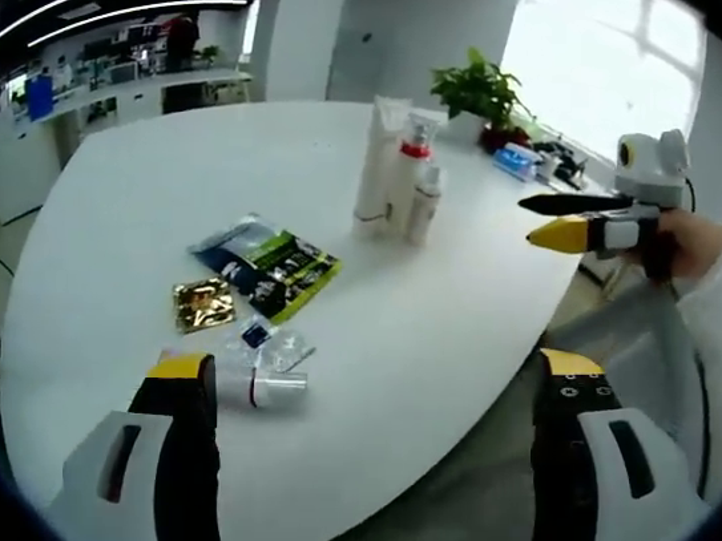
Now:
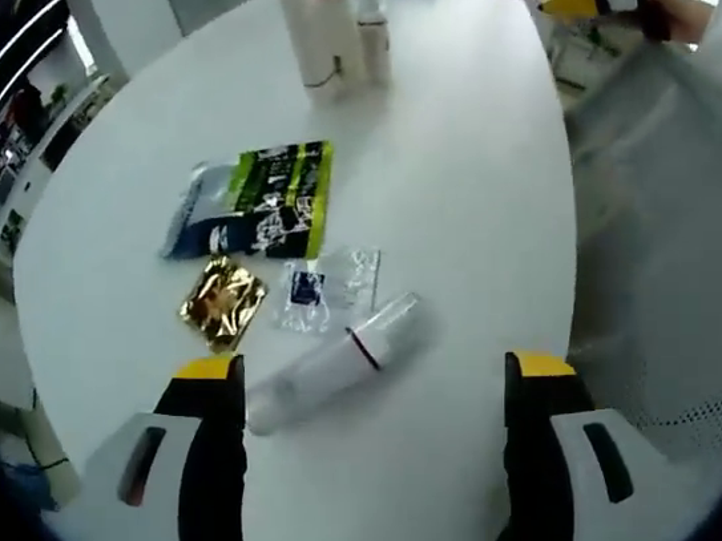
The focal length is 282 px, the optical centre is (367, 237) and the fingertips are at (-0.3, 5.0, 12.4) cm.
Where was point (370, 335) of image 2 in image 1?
[261, 384]
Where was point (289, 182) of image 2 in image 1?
[296, 271]
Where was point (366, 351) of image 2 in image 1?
[252, 390]
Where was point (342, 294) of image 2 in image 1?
[271, 355]
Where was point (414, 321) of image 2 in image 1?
[295, 396]
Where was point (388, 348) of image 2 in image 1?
[267, 398]
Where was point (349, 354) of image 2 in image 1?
[243, 385]
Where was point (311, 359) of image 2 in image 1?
[223, 375]
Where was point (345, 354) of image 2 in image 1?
[241, 384]
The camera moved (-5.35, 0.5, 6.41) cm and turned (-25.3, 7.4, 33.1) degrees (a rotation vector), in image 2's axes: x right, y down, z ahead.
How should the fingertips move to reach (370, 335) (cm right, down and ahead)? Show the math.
In image 1: (261, 384)
Lens distortion: noticeable, but triangulation still works here
Corrected for the turn = (261, 384) rotated by (25.3, -7.4, -33.1) degrees = (294, 295)
Shift in x = 294 - 370 = -76 px
Pixels from centre = 294 - 367 = -73 px
Depth = (focal length × move right - pixels from centre × move ahead) / shift = (282 × (-5.35) - (-73) × 6.41) / (-76) = (-1508.7 - (-467.93)) / (-76) = -1040.77 / (-76) = 13.7 cm
Right of the camera ≈ 0.1 cm
Down from the camera ≈ 5.0 cm
From the fingertips = (right, down, depth) - fingertips = (0.1, 5.0, 13.7) - (-0.3, 5.0, 12.4) = (0.4, 0.0, 1.3) cm
If I closed now, would that point be between the fingertips? maybe
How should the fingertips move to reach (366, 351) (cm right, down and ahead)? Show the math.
In image 1: (252, 390)
Lens distortion: noticeable, but triangulation still works here
Corrected for the turn = (252, 390) rotated by (25.3, -7.4, -33.1) degrees = (291, 303)
Shift in x = 291 - 366 = -75 px
Pixels from centre = 291 - 367 = -76 px
Depth = (focal length × move right - pixels from centre × move ahead) / shift = (282 × (-5.35) - (-76) × 6.41) / (-75) = (-1508.7 - (-487.16)) / (-75) = -1021.54 / (-75) = 13.6 cm
Right of the camera ≈ -0.1 cm
Down from the camera ≈ 5.8 cm
From the fingertips = (right, down, depth) - fingertips = (-0.1, 5.8, 13.6) - (-0.3, 5.0, 12.4) = (0.2, 0.8, 1.2) cm
If I closed now, would that point be between the fingertips? maybe
